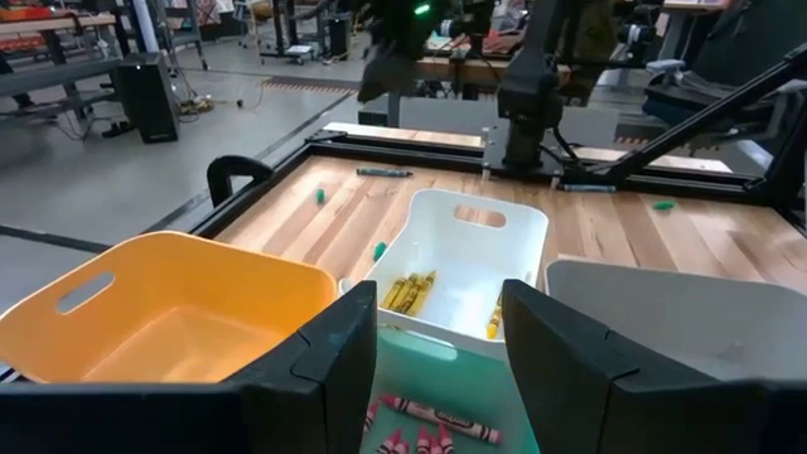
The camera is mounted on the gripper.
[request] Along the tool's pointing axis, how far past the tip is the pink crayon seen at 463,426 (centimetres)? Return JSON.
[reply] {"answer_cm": 13.4}
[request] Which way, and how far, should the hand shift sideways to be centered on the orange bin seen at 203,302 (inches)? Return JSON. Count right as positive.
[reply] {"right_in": -7.9}
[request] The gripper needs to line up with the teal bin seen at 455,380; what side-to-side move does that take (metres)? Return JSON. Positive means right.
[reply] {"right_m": 0.025}
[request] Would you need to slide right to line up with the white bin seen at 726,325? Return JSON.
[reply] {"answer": true}
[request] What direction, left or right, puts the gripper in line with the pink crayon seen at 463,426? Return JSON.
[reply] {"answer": "right"}
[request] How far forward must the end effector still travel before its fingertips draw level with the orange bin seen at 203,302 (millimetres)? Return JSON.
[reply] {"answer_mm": 239}
